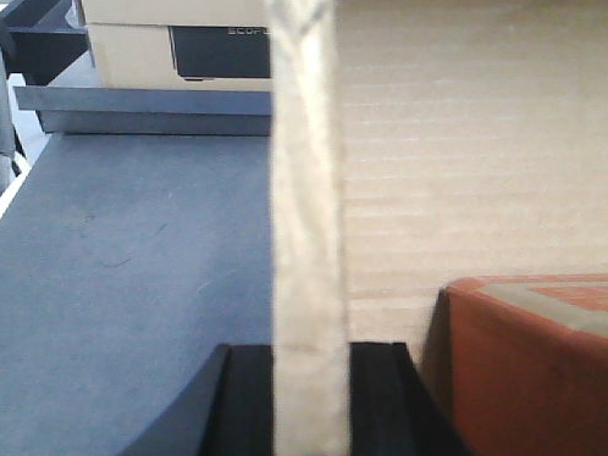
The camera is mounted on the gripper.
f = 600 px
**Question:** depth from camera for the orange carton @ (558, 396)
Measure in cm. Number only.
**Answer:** 16.2

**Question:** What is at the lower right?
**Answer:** A reddish-orange, box-like object

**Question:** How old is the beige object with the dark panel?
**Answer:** I can't tell its age from the photo.

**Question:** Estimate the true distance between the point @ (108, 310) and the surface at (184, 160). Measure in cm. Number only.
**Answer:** 26.2

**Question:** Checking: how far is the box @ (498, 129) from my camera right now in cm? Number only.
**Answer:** 26.1

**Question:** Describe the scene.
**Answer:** A blurry, pale vertical bar runs down the middle of the view, with a dark shape behind its lower end. To its left is a worn blue-grey surface, with a beige object with a dark panel at the top. To its right is a light tan surface with a reddish-orange, box-like object at the lower right.

